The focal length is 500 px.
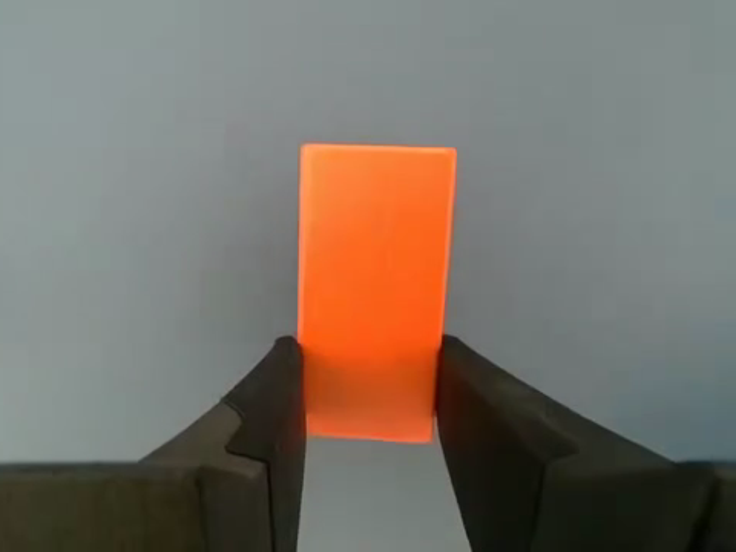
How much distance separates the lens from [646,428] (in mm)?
149

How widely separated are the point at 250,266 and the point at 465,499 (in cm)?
7.6

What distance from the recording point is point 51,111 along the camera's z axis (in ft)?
0.397

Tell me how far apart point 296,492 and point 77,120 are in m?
0.107

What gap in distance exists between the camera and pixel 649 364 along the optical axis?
148 millimetres

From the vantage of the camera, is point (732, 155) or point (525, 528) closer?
point (525, 528)

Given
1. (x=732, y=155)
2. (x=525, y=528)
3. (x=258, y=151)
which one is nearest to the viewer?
(x=525, y=528)

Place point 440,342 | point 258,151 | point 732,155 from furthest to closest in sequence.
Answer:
point 732,155, point 258,151, point 440,342

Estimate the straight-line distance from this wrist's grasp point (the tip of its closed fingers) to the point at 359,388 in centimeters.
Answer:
0.6

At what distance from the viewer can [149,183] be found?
125 millimetres

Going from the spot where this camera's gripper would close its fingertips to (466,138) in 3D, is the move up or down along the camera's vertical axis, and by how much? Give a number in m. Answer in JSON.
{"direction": "up", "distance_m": 0.057}

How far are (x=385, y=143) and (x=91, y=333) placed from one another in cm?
9.3

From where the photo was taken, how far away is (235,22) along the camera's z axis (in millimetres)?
127

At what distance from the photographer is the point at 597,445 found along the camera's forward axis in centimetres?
6.4

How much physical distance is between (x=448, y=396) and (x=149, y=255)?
84 mm

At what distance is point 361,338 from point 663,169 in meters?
0.104

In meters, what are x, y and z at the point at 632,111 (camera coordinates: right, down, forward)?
(0.073, -0.046, 0.145)

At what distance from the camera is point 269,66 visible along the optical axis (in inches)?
5.08

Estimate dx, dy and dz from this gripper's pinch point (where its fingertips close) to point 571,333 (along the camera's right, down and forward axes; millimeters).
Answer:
(56, -4, 35)

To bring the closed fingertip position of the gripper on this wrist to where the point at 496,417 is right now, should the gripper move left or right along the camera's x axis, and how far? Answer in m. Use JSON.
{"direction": "right", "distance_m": 0.018}

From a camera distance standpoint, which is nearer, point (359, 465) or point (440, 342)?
point (440, 342)

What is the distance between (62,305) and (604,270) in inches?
5.85

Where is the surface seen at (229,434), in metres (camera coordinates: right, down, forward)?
(-0.018, 0.021, 0.064)

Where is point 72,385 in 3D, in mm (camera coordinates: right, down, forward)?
(-78, 29, 124)

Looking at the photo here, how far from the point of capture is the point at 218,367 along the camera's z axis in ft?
0.426

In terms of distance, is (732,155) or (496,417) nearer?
(496,417)

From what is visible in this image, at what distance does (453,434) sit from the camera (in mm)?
92
